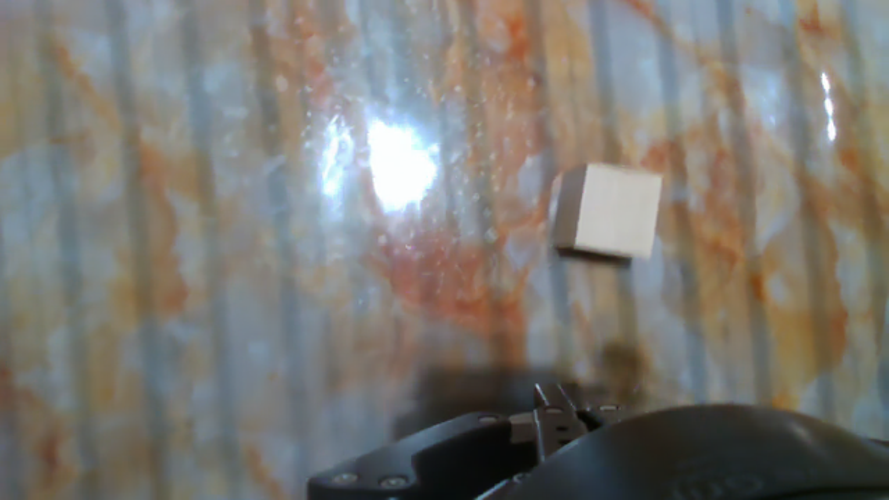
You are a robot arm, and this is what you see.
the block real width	6 centimeters
